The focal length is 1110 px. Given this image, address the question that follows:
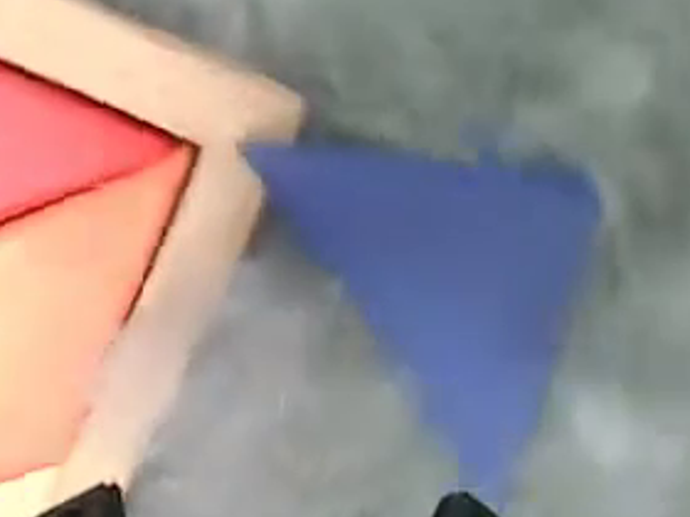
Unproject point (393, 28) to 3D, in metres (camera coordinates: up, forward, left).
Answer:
(0.029, 0.147, -0.006)

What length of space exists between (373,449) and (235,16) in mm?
66

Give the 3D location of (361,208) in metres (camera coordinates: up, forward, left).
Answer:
(0.007, 0.148, -0.002)

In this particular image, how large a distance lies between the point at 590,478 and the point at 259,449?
4.9 centimetres

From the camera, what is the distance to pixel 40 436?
150 mm

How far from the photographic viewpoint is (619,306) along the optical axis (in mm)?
161

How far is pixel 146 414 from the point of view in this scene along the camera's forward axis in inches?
5.93

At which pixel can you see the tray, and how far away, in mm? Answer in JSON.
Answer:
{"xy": [38, 18], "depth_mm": 133}

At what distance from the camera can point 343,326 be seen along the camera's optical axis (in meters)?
0.159

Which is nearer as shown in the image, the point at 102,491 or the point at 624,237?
the point at 102,491

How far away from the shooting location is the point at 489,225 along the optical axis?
0.152m

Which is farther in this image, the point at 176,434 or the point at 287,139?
the point at 176,434

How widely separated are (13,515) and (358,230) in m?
0.068

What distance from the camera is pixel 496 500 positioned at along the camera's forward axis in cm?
16.8

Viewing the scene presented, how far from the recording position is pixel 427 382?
160 millimetres

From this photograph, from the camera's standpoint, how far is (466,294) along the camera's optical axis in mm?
155

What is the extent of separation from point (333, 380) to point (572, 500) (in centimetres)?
4.2
